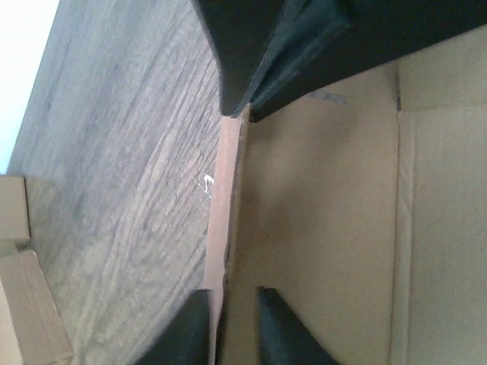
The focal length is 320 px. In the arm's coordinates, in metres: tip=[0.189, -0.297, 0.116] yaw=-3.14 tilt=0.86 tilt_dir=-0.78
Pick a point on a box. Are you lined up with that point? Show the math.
Box: at (30, 348)
Going straight down, the gripper lands at: (329, 279)
Offset right in the image ≈ -0.369 m
Offset up in the image ≈ -0.110 m
Image right, in the arm's axes = (cos(yaw), sin(yaw)) = (cos(-3.14), sin(-3.14)) = (-1.000, -0.002)
Image up, in the arm's axes = (-sin(yaw), cos(yaw)) = (0.002, -1.000)
Move = offset right × image right + offset up × image up = -0.369 × (-1.000, -0.002) + (-0.110) × (0.002, -1.000) = (0.369, 0.111) m
New position = tip + move = (0.189, -0.297) + (0.369, 0.111) = (0.558, -0.186) m
Length of the move = √(0.369² + 0.111²) = 0.385 m
Lined up (within 0.02 m)? 0.385 ≥ 0.02, so no
